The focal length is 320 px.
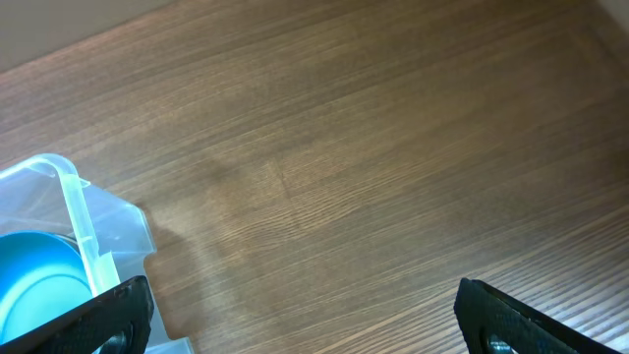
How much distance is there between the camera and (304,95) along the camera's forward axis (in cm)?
41.8

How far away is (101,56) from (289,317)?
440 millimetres

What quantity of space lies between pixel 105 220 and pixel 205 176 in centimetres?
12.5

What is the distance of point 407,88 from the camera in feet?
1.35

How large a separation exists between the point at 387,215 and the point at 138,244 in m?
0.28

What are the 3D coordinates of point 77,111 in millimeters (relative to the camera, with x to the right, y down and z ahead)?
(-321, -88, 432)

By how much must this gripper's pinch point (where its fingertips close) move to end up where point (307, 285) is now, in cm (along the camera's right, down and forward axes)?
(-0.5, 8.8, 26.1)

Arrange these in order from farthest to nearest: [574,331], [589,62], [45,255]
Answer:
[589,62], [45,255], [574,331]

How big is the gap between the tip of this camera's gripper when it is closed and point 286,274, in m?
0.28

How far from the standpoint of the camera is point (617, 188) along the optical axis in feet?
1.19

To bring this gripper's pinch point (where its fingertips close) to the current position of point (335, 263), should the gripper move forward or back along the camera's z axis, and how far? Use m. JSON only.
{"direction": "forward", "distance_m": 0.265}

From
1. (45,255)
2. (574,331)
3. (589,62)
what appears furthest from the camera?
(589,62)

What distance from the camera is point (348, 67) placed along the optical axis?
1.398ft

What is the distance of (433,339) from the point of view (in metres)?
0.33

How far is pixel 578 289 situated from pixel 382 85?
31.8 cm

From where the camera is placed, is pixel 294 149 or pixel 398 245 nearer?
pixel 398 245

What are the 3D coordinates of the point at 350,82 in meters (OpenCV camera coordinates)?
(0.051, -0.123, 0.420)

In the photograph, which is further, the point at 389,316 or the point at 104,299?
the point at 389,316

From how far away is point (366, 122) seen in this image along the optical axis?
40.3 centimetres

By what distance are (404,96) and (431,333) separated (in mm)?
279

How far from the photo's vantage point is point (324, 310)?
34.7cm

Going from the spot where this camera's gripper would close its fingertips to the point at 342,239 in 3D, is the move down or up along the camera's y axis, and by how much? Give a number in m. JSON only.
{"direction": "down", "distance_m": 0.038}

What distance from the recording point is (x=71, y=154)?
0.41 m

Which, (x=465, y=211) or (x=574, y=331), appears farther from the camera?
(x=465, y=211)

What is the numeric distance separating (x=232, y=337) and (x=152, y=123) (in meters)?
0.29

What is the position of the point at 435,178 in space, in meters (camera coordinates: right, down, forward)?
(0.148, 0.003, 0.379)

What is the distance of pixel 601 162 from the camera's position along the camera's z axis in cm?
37.2
